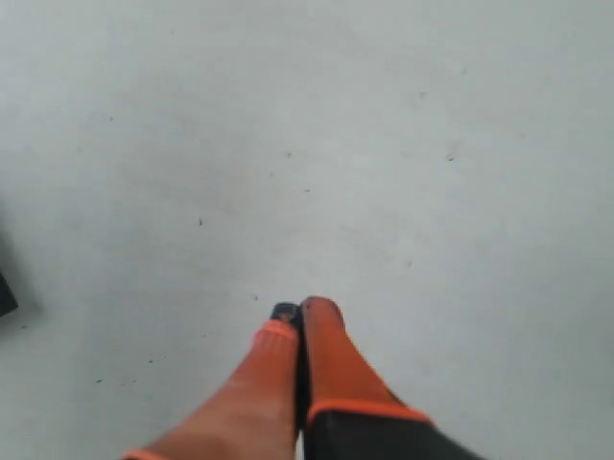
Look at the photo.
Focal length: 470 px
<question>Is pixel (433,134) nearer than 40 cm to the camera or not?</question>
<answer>yep</answer>
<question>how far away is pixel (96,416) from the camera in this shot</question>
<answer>26.9 cm</answer>
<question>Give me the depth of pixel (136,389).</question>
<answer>26.9 cm</answer>
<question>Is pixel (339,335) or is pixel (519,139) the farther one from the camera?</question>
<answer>pixel (519,139)</answer>
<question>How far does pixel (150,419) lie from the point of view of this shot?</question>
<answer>27.0 cm</answer>
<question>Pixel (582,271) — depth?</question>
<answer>27.0 cm</answer>
